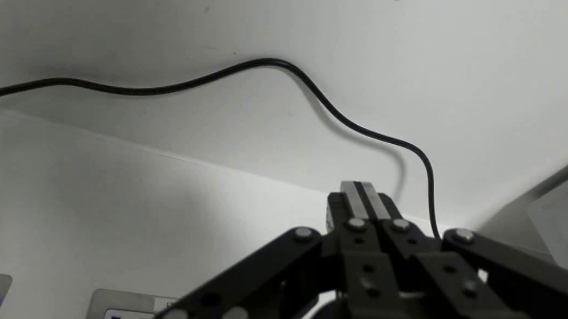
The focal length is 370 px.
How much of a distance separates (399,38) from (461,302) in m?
0.30

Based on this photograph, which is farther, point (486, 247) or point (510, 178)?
point (510, 178)

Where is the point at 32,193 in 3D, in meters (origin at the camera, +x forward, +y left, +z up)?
(0.337, 0.228, -0.031)

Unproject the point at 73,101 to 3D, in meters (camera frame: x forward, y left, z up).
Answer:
(0.368, 0.208, 0.057)

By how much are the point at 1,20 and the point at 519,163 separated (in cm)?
57.1

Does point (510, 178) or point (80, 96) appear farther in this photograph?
point (510, 178)

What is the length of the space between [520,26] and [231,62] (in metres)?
0.26

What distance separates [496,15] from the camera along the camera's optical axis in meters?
0.33

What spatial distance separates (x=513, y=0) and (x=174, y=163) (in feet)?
1.20

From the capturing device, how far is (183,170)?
0.43 meters

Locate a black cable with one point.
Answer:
(181, 87)

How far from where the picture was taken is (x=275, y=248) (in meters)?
0.11

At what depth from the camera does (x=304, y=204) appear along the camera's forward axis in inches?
18.75

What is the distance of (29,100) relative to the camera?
364mm

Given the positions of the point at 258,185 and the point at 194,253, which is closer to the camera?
the point at 194,253

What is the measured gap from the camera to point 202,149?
16.81 inches

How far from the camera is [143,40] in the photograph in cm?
32.3

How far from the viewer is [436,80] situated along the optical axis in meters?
0.37
